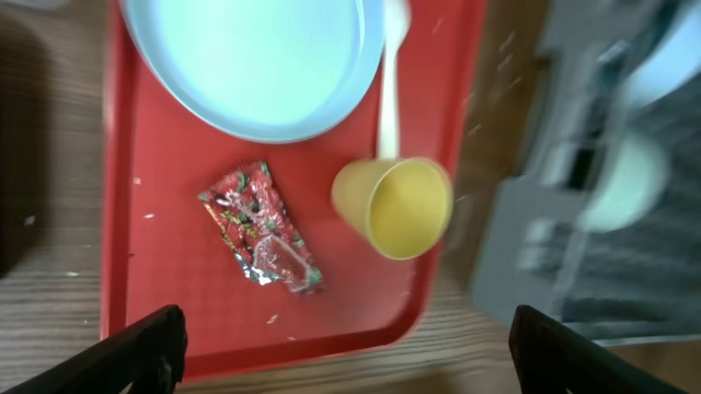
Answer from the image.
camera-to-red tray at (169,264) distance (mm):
275
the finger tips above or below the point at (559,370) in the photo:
above
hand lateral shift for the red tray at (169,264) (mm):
left by 141
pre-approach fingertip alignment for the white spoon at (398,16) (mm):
right by 41; up by 78
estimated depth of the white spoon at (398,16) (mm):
312
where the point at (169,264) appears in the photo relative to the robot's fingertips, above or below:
above
